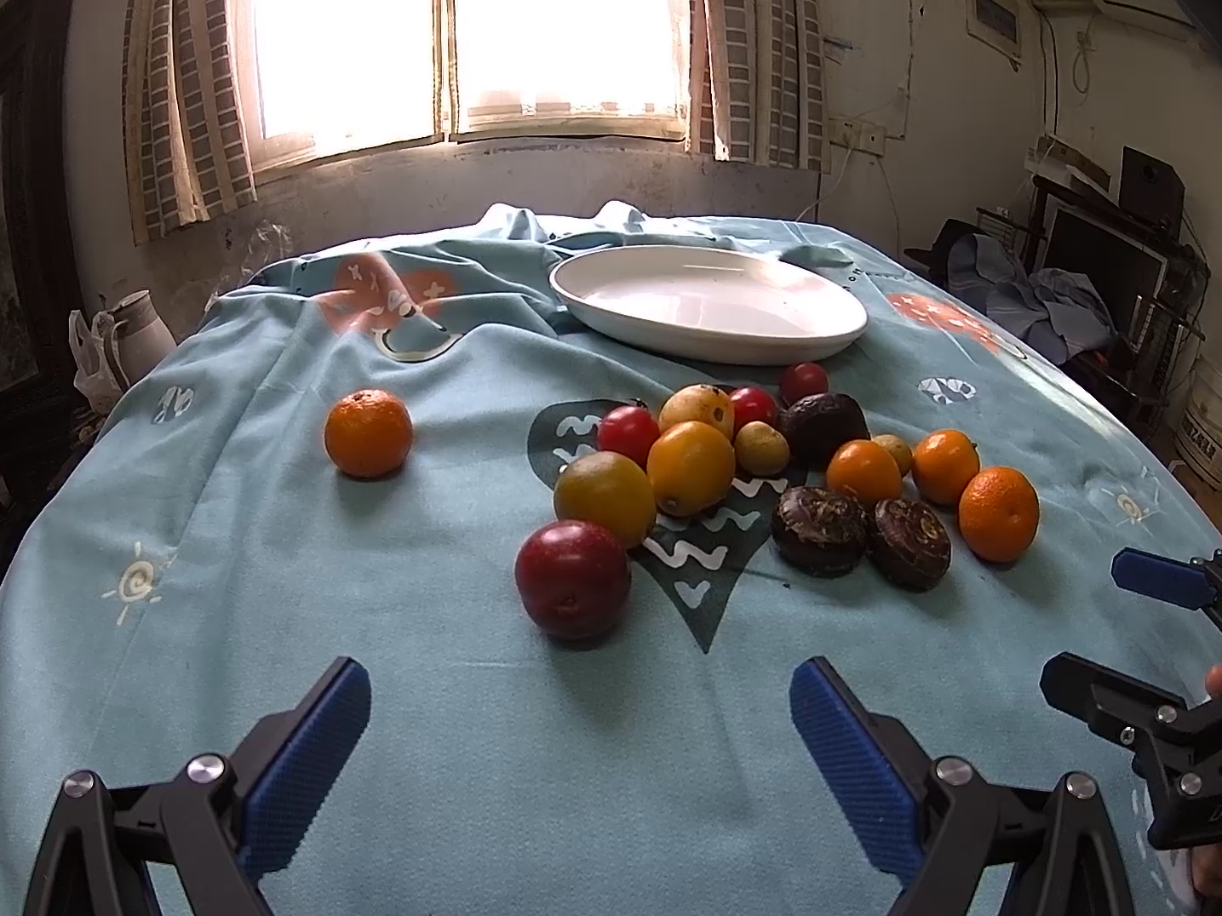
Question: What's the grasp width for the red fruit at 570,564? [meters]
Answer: 0.036

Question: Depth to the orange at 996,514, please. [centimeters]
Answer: 18.2

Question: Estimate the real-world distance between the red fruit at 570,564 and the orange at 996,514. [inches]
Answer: 7.7

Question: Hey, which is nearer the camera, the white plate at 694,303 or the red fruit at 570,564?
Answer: red fruit

